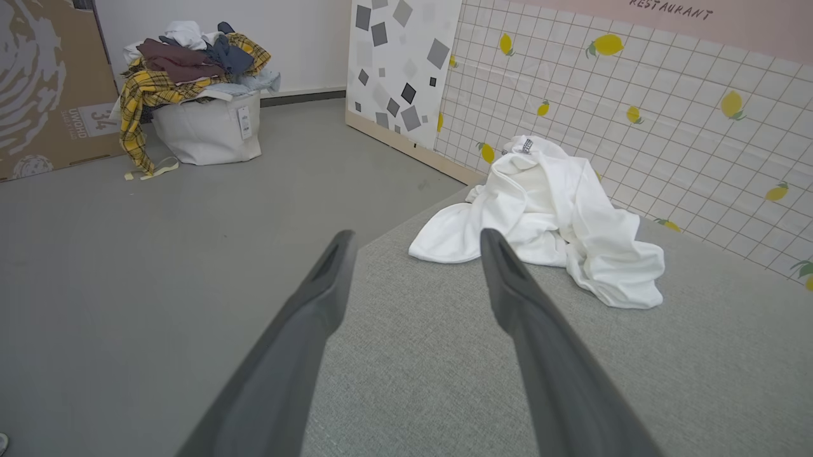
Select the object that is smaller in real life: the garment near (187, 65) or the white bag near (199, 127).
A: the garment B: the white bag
A
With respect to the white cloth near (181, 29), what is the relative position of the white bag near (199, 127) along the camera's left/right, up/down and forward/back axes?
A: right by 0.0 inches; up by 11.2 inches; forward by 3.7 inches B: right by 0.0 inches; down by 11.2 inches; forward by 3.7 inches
B
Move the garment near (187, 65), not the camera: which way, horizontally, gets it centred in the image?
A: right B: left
A
